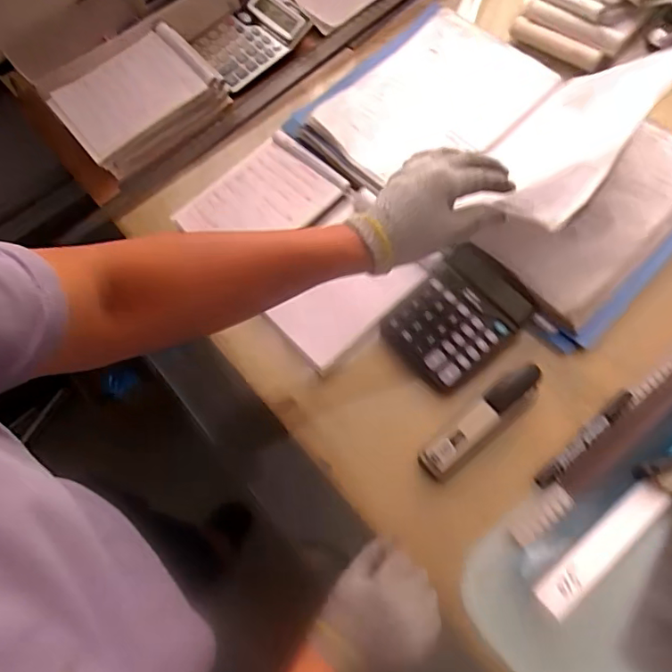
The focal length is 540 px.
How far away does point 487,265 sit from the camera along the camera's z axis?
0.607m

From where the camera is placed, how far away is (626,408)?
56.5cm

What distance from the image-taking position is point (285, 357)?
0.646 m

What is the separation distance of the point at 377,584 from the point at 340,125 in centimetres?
53.7

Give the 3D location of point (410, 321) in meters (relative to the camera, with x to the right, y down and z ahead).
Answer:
(0.084, -0.017, 0.609)

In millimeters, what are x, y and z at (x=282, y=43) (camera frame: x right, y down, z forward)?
(-74, -409, 753)

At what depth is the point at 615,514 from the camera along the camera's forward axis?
51.9 centimetres

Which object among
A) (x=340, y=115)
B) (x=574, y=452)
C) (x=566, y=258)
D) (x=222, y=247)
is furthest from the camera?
(x=340, y=115)

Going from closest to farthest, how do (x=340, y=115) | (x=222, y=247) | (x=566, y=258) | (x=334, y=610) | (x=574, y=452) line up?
(x=222, y=247) → (x=334, y=610) → (x=574, y=452) → (x=566, y=258) → (x=340, y=115)

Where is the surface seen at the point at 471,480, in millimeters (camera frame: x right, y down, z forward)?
(156, 166, 617)

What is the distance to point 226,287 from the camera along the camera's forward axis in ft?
1.406

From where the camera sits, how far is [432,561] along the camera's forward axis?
0.611 m

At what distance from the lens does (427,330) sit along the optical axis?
1.967 ft

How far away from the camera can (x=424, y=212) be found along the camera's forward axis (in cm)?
45.3

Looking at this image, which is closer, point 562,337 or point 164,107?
point 562,337

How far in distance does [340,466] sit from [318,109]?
46.2 centimetres

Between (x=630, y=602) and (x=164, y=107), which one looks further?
(x=164, y=107)

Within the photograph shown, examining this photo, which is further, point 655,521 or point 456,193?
point 655,521

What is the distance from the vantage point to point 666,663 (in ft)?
1.578

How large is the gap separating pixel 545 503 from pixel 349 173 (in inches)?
17.29

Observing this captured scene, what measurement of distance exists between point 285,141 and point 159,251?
356mm

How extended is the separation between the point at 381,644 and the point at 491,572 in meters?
0.138

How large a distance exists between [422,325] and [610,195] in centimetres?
28.1
